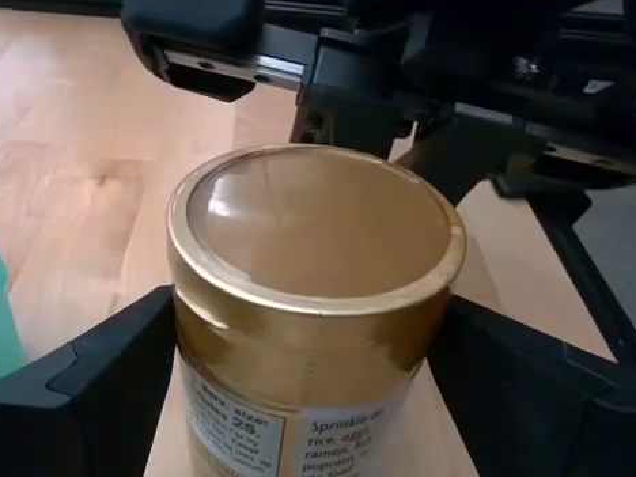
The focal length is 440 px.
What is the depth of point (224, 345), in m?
0.079
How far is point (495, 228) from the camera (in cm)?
20.3
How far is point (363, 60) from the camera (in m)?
0.122
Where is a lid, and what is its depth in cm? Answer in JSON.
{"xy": [313, 227], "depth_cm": 8.5}
